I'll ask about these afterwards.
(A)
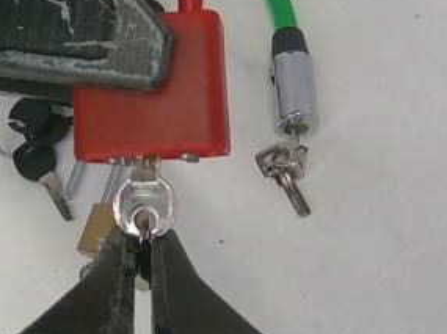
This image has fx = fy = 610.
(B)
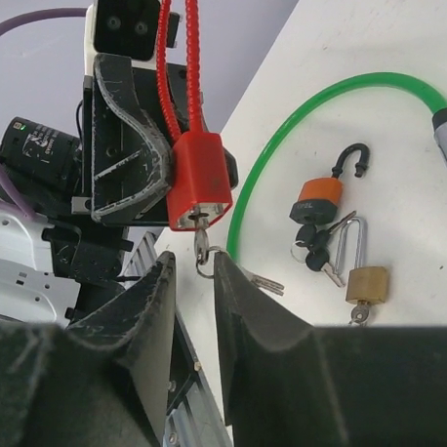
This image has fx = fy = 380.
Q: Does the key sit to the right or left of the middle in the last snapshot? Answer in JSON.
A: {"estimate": "right"}
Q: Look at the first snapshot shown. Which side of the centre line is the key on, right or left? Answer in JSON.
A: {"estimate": "left"}
